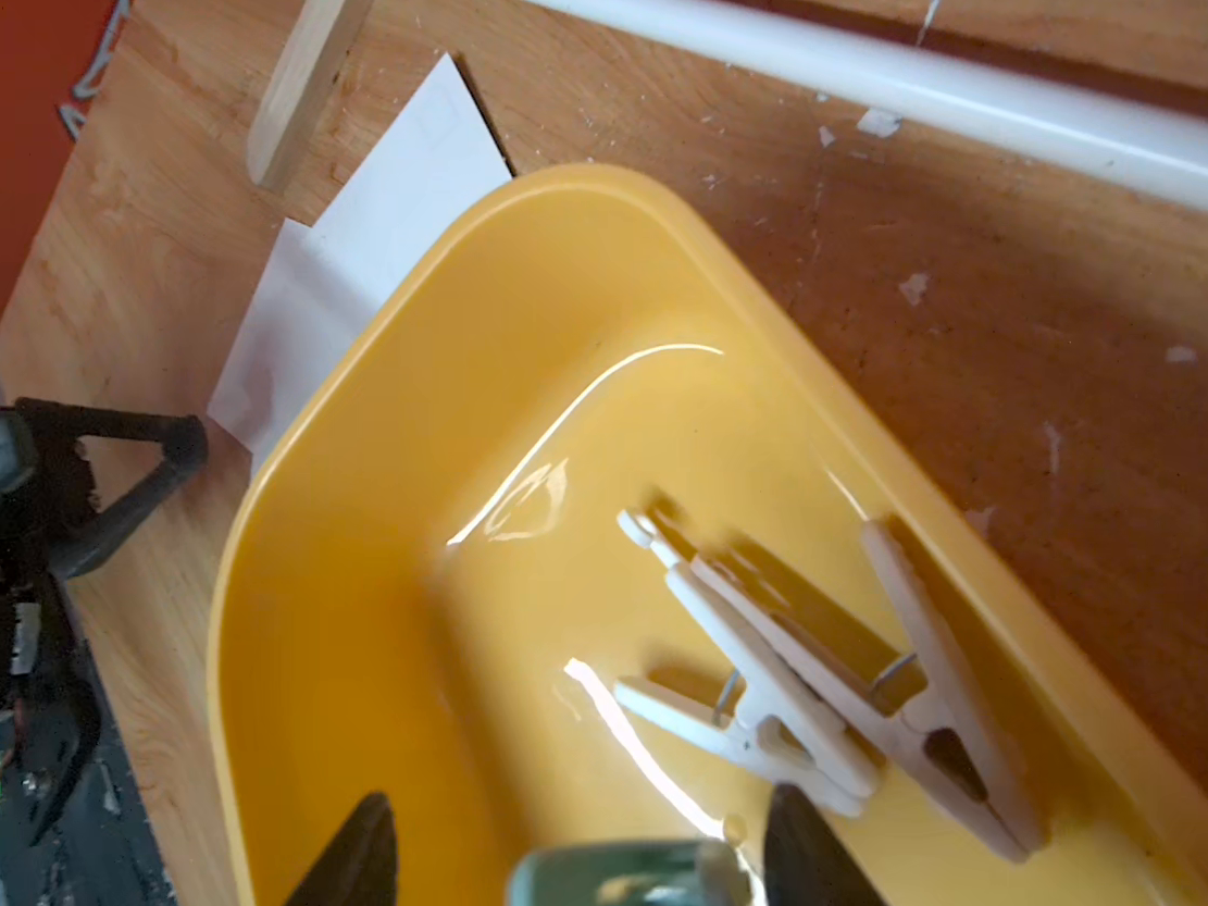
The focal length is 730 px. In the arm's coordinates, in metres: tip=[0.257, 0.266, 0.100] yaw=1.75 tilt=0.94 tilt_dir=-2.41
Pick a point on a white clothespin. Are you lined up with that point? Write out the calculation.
White clothespin: at (835, 774)
Going straight down, the gripper lands at: (793, 764)
Error right in the picture ≈ 0.010 m
Error up in the picture ≈ -0.001 m
Picture right, in the arm's axes = (cos(yaw), sin(yaw)) = (cos(1.75), sin(1.75)) = (-0.178, 0.984)
Picture up, in the arm's axes = (-sin(yaw), cos(yaw)) = (-0.984, -0.178)
Move = error right × picture right + error up × picture up = 0.010 × (-0.178, 0.984) + (-0.001) × (-0.984, -0.178) = (-0.001, 0.010) m
Goal = tip + move = (0.257, 0.266) + (-0.001, 0.010) = (0.256, 0.276) m
Length of the move = √((-0.001)² + 0.010²) = 0.010 m
Lined up (within 0.02 m)? 0.010 < 0.02, so yes
